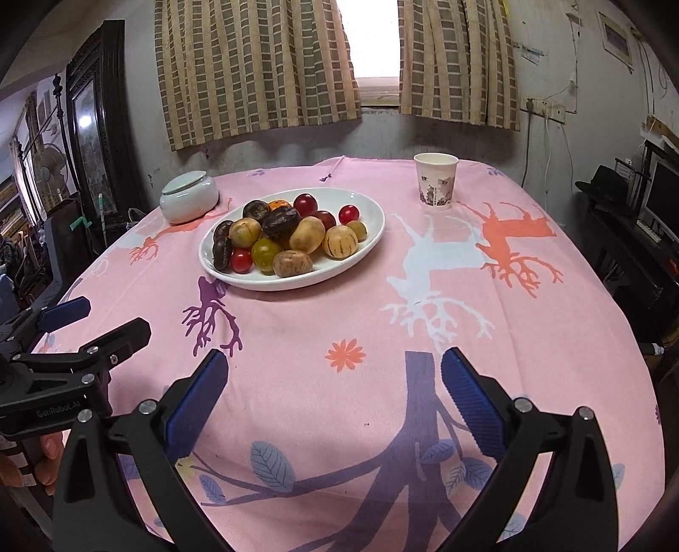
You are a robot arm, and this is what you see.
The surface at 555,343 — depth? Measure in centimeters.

17.2

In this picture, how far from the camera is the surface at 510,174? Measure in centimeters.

87.9

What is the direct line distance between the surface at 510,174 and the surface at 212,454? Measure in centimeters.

126.1

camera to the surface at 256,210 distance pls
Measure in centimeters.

34.2

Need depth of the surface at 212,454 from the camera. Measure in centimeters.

14.7

